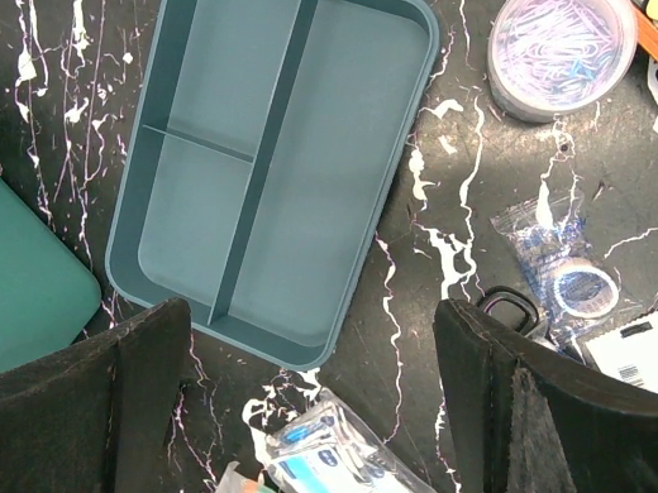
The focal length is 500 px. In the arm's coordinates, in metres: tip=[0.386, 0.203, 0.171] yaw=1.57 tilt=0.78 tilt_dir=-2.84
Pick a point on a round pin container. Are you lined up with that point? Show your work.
Round pin container: at (561, 49)
Where the gripper would land, going straight down: (392, 244)
Error right in the picture ≈ 0.079 m
Error up in the picture ≈ 0.094 m
Picture right, in the arm's axes = (cos(yaw), sin(yaw)) = (cos(1.57), sin(1.57)) = (0.001, 1.000)
Picture up, in the arm's axes = (-sin(yaw), cos(yaw)) = (-1.000, 0.001)
Move = error right * picture right + error up * picture up = 0.079 * (0.001, 1.000) + 0.094 * (-1.000, 0.001) = (-0.094, 0.079) m
Target = tip + move = (0.386, 0.203) + (-0.094, 0.079) = (0.292, 0.282) m
Distance to move = sqrt((-0.094)^2 + 0.079^2) = 0.123 m
Lined up (within 0.02 m)? 0.123 >= 0.02, so no
